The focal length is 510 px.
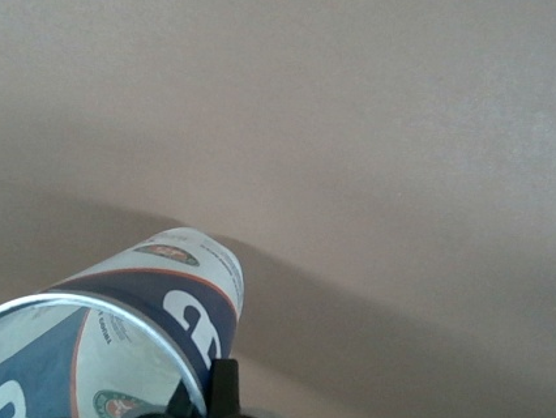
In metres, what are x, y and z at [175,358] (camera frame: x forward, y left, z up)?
(0.140, 0.029, -0.042)

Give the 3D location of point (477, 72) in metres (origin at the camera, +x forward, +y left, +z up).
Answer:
(0.326, -0.124, 0.085)

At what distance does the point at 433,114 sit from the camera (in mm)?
330

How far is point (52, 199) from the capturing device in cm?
34.2

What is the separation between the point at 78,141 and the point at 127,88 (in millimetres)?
50

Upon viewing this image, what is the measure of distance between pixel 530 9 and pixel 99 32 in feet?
0.886

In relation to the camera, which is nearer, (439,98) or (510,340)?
(439,98)

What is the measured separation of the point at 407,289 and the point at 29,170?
27.2 cm

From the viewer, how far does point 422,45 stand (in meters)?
0.323

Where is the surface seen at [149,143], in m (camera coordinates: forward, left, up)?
(0.335, 0.086, 0.044)

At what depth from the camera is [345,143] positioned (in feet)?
1.095

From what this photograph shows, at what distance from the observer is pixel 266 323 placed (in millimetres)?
354

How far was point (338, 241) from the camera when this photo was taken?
1.129 ft

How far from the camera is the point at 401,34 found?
0.323 metres

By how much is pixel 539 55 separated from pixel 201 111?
0.214 meters

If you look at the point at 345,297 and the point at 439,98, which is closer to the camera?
the point at 439,98

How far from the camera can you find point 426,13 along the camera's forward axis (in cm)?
32.0

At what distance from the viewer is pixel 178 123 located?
0.333 m

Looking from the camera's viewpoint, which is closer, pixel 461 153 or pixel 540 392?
pixel 461 153

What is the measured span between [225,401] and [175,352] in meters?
0.019

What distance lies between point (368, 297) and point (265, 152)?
4.77 inches
